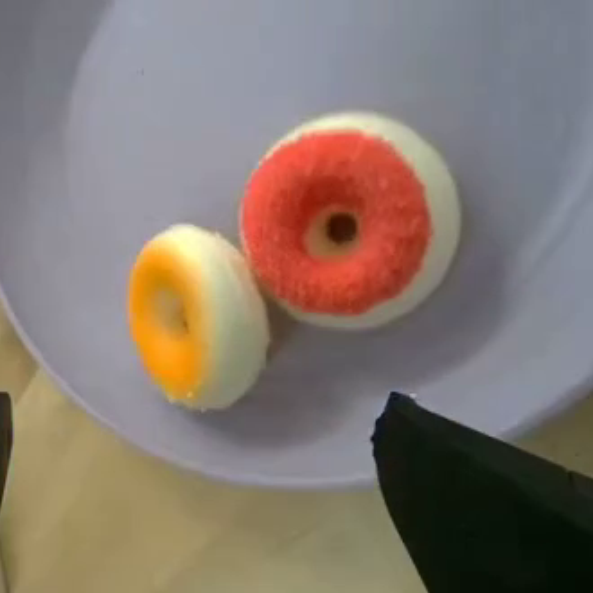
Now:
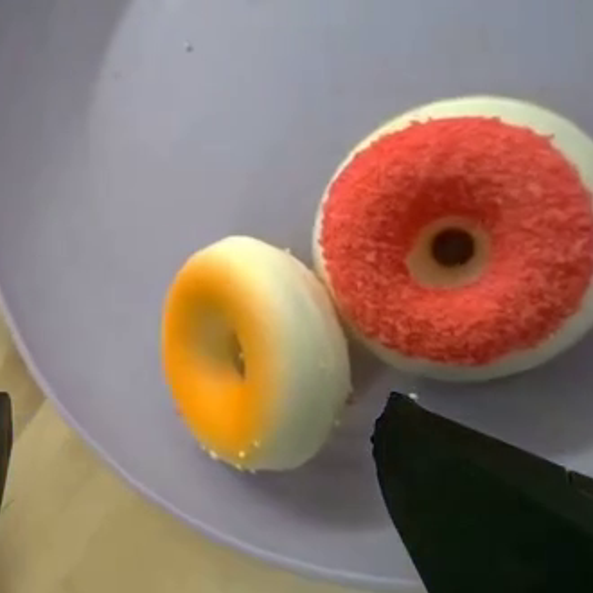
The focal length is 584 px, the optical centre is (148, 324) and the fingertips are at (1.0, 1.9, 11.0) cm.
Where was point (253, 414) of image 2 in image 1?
[196, 365]
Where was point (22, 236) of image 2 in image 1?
[13, 229]
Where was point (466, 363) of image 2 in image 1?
[347, 314]
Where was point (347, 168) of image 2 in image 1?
[258, 169]
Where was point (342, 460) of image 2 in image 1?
[273, 397]
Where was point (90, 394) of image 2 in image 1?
[74, 358]
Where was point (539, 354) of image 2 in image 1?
[403, 304]
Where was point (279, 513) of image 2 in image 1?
[227, 441]
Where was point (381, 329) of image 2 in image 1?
[286, 292]
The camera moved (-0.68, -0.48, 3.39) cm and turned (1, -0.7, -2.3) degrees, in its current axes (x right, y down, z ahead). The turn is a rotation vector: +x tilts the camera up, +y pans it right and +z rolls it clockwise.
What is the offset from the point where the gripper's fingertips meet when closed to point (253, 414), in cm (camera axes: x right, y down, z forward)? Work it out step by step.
In image 1: (196, 365)
Lens distortion: small
Without the rotation = (196, 365) rotated by (-1, 0.7, 2.3) degrees = (201, 377)
Disparity in x = 201 − 253 = -52 px
Pixels from centre = 201 − 148 = 53 px
Depth = (focal length × move right − pixels from centre × move ahead) / disparity = (584 × (-0.68) − 53 × 3.39) / (-52) = (-397.12 − 179.67) / (-52) = -576.79 / (-52) = 11.1 cm
Right of the camera = (x − centre x) × depth / focal length = (253 − 148) × 11.1 / 584 = 2.0 cm
Down from the camera = (y − centre y) × depth / focal length = (414 − 324) × 11.1 / 584 = 1.7 cm
From the fingertips = (right, down, depth) − fingertips = (2.0, 1.7, 11.1) − (1.0, 1.9, 11.0) = (1.0, -0.2, 0.1) cm
Between the fingers? yes
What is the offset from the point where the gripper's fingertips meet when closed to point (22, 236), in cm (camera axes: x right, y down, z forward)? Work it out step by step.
In image 1: (13, 229)
Lens distortion: small
Without the rotation = (13, 229) rotated by (-1, 0.7, 2.3) degrees = (25, 235)
Disparity in x = 25 − 22 = 3 px, too small to triangulate
Depth by eye ≈ 16.6 cm
Right of the camera = (x − centre x) × depth / focal length = (22 − 148) × 16.6 / 584 = -3.6 cm
Down from the camera = (y − centre y) × depth / focal length = (236 − 324) × 16.6 / 584 = -2.5 cm
From the fingertips = (right, down, depth) − fingertips = (-3.6, -2.5, 16.6) − (1.0, 1.9, 11.0) = (-4.6, -4.4, 5.6) cm
Between the fingers? no
